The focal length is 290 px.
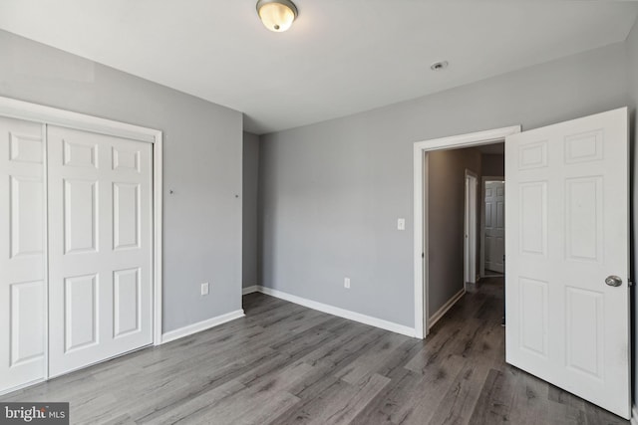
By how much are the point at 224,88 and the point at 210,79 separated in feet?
0.67

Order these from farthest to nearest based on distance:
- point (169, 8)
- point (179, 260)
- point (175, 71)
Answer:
point (179, 260) > point (175, 71) > point (169, 8)

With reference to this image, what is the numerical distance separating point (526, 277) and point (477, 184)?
11.8 ft

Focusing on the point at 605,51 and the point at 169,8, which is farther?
the point at 605,51

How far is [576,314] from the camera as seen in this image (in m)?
2.05

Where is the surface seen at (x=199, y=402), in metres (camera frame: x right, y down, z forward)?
(-0.83, 1.33, 2.00)

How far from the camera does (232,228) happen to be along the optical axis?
3.48 meters

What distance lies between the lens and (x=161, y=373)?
2338 mm

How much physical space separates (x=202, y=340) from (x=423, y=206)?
2673mm

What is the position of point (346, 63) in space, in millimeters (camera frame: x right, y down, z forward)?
(227, -1238, 2367)

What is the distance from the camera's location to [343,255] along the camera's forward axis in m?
3.67

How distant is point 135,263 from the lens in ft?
8.82

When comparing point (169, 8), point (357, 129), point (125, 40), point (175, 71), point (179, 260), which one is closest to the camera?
point (169, 8)

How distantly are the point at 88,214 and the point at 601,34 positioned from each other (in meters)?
4.10

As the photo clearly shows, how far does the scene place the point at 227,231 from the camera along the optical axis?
343 cm

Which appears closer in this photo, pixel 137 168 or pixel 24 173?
pixel 24 173

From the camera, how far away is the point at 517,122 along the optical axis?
2.47m

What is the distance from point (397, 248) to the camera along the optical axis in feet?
10.5

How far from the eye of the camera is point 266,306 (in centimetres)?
401

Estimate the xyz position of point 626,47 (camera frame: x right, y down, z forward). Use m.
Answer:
(2.16, -1.16, 2.01)

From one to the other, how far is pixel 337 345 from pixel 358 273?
0.93 metres

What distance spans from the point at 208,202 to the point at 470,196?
14.9 ft

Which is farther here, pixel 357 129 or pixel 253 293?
pixel 253 293
